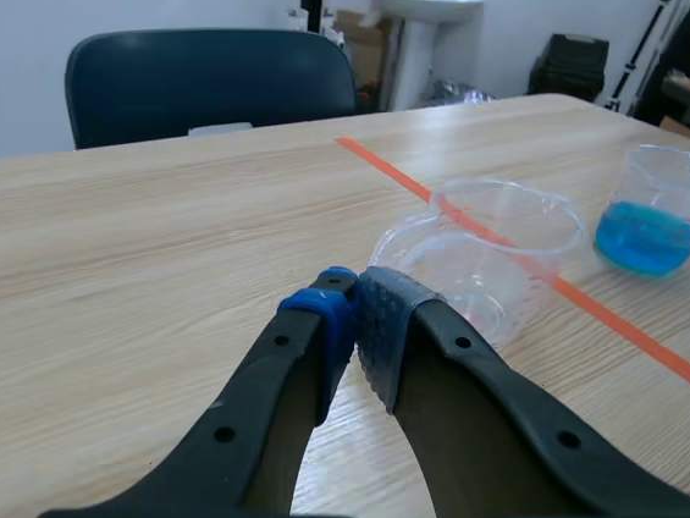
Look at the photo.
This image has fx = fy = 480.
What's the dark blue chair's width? 125 millimetres
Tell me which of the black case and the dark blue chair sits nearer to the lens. the dark blue chair
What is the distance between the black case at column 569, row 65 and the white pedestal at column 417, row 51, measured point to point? 652 millimetres
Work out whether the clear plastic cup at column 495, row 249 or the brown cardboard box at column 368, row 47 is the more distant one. the brown cardboard box
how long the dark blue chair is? 393 millimetres
